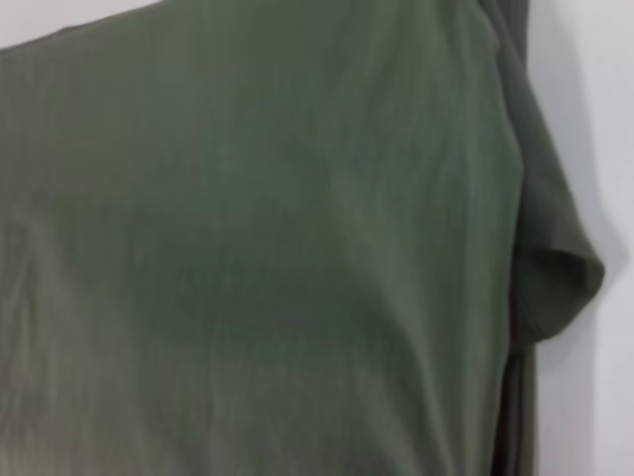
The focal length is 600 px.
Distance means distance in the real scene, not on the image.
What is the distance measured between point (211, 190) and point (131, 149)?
2.29 inches

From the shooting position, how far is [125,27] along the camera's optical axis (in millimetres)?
324

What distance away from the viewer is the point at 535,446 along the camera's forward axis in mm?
194

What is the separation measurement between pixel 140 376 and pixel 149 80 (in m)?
0.15

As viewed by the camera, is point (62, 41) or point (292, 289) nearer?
point (292, 289)

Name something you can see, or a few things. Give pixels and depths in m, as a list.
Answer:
- shirt (268, 249): 0.251 m

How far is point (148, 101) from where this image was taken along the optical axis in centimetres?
30.3

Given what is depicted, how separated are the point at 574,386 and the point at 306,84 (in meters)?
0.16

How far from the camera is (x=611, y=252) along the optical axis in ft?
0.64

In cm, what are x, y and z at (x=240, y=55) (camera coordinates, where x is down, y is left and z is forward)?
(-8.7, 3.9, 28.2)

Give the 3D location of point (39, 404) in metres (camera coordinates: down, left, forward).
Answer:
(0.079, 0.136, 0.291)

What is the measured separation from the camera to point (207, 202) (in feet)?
0.89

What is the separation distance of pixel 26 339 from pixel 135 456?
9.5 cm

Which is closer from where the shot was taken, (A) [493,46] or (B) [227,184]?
(A) [493,46]

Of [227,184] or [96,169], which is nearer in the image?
[227,184]

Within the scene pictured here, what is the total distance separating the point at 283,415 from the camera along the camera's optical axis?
23.1cm

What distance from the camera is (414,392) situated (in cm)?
21.0

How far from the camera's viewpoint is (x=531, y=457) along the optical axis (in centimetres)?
19.4
